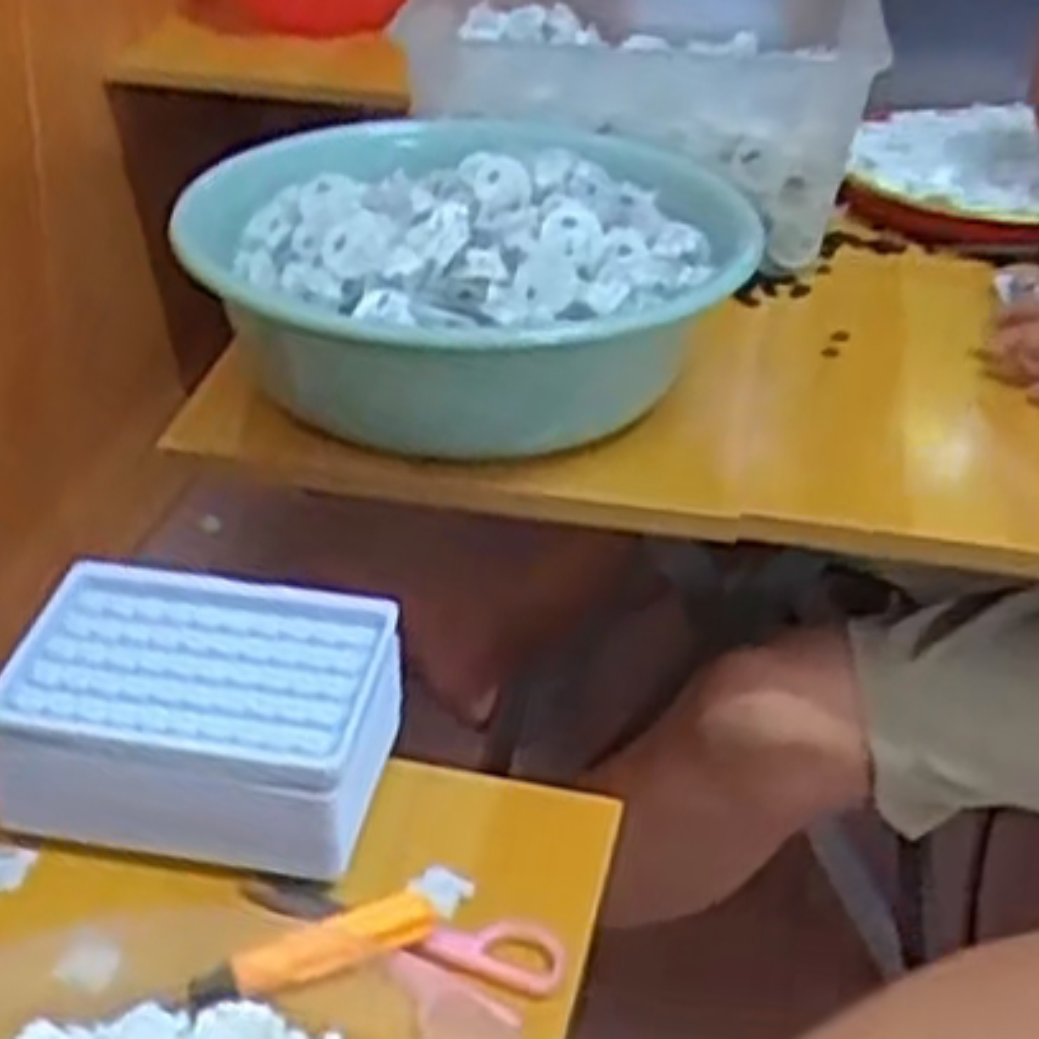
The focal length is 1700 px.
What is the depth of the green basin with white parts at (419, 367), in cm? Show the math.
Opposite edges: (171, 247), (761, 247)
Physical size ≈ 32.1 cm
Size in pixels = 761 − 171 = 590 px
Distance from the camera = focal length × physical size / size in pixels = 1700 × 32.1 / 590 = 92.5 cm
